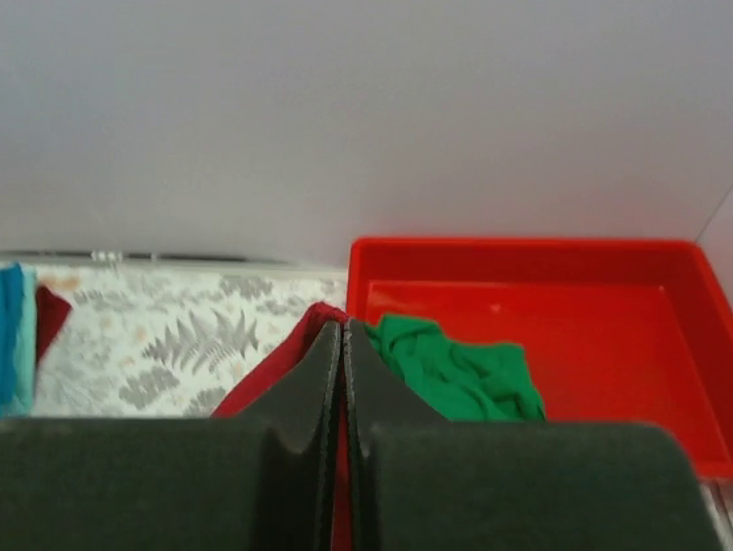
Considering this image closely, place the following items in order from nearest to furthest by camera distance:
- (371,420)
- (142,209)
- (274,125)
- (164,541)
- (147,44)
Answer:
(164,541) → (371,420) → (147,44) → (274,125) → (142,209)

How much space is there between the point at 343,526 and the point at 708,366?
65.1 cm

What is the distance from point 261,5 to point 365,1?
0.326ft

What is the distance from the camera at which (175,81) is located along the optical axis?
21.65 inches

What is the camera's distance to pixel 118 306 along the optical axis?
2.387 ft

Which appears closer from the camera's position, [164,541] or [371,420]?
[164,541]

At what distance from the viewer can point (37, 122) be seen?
60.6 cm

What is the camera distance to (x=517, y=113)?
0.550 metres

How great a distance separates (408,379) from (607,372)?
27.1cm

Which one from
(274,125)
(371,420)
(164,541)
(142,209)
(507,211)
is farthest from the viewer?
(142,209)

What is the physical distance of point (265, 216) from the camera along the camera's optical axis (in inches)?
27.73

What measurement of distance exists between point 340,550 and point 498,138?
0.536m

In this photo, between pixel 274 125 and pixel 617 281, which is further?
pixel 617 281

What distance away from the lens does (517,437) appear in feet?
0.112

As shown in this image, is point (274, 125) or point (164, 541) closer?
point (164, 541)

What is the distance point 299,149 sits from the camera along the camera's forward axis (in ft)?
1.998

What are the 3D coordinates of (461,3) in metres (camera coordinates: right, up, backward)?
(0.085, 0.245, -0.464)

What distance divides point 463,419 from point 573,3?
390 mm

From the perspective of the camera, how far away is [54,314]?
2.324ft

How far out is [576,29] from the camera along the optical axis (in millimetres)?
475

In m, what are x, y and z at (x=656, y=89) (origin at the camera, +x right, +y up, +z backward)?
(0.286, 0.183, -0.514)

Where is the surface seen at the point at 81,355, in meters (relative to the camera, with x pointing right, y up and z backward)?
(-0.380, -0.107, -0.676)

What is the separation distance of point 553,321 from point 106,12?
2.038ft
